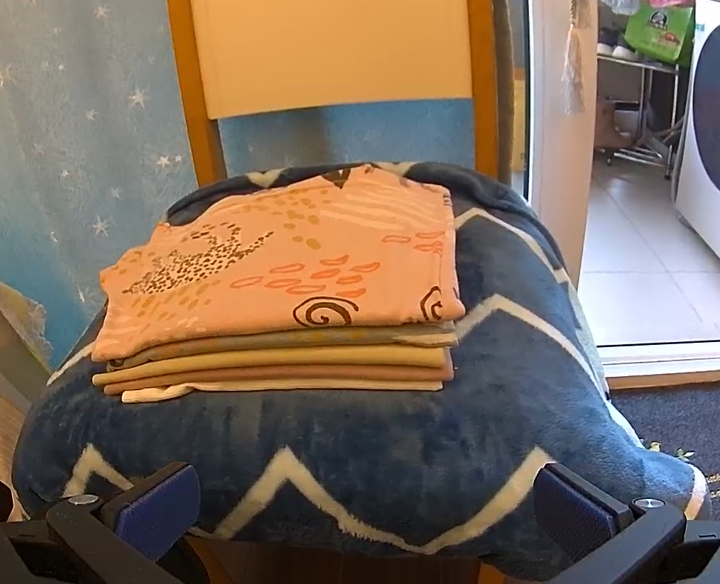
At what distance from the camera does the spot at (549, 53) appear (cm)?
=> roughly 59 cm
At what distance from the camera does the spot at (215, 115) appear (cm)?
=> roughly 62 cm
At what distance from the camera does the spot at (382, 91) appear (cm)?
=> roughly 59 cm
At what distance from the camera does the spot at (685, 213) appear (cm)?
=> roughly 143 cm
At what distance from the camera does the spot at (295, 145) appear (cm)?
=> roughly 70 cm
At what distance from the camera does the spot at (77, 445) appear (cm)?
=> roughly 34 cm
